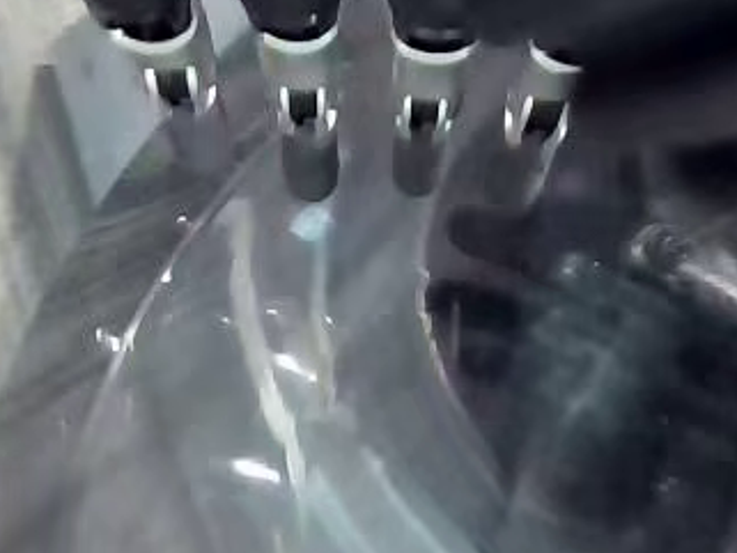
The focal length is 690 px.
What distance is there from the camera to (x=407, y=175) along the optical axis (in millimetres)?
195

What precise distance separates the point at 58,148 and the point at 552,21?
22.43 inches

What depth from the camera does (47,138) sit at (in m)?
0.593

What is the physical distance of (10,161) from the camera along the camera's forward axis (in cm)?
57.6

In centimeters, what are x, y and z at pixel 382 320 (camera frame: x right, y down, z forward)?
(1.1, 3.4, 53.4)

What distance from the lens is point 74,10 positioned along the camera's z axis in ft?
2.005

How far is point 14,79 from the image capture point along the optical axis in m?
0.580

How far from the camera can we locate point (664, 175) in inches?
5.90

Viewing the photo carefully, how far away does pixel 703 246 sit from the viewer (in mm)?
277

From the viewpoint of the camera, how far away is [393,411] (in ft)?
1.735

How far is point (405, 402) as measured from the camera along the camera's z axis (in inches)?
20.75

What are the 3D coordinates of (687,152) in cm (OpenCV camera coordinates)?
(7.0, -2.7, 14.8)

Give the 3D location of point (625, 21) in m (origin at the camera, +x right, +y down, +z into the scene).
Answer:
(0.029, -0.029, 0.078)
